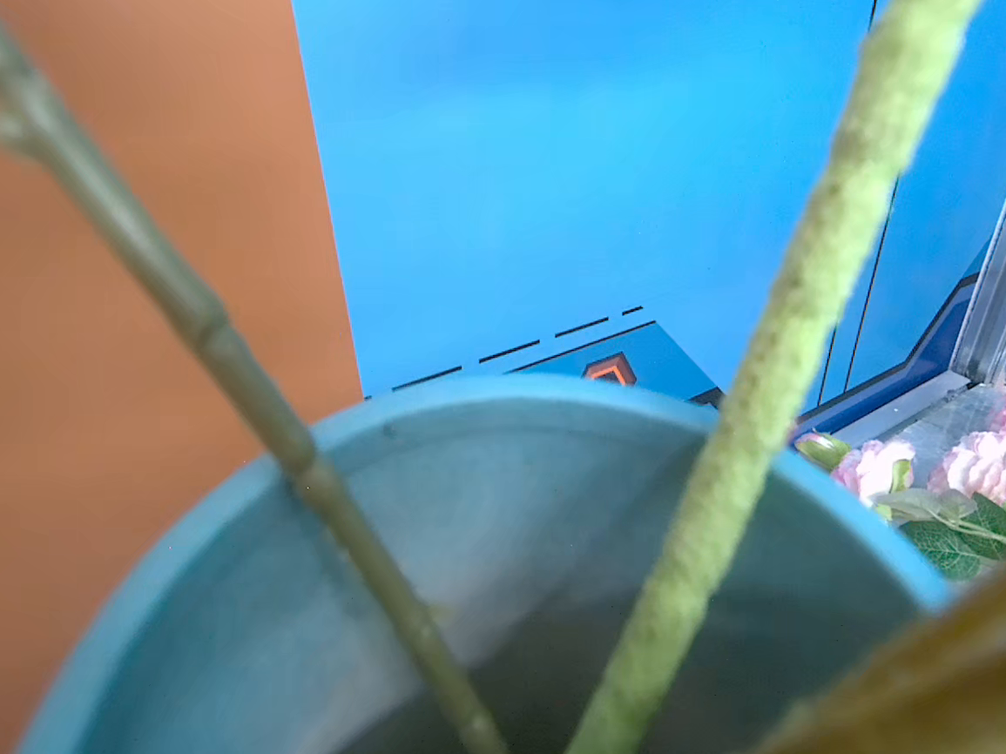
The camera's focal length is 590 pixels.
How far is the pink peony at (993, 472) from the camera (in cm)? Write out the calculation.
Actual span ≈ 4.3 cm
Edge pixels: (988, 497), (1002, 433)
Apparent span = sqrt((1002 - 988)^2 + (497 - 433)^2) = 66 px
Depth = focal length * actual span / apparent span = 590 * 4.3 / 66 = 38.4 cm
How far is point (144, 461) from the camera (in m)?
0.222
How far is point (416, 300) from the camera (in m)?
0.258
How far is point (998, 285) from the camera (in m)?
0.542
